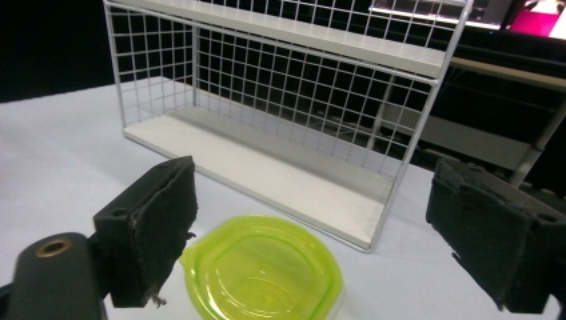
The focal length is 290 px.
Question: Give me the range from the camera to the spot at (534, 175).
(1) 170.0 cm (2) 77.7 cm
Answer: (1) 170.0 cm

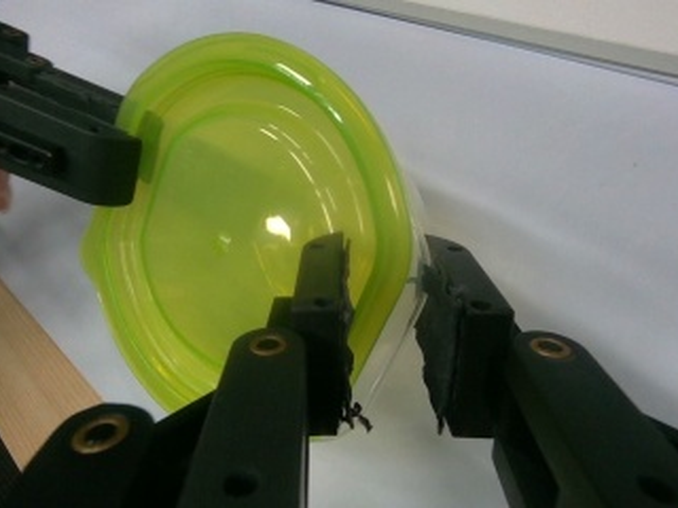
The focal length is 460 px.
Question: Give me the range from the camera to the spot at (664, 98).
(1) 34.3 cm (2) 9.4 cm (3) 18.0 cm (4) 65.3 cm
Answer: (3) 18.0 cm

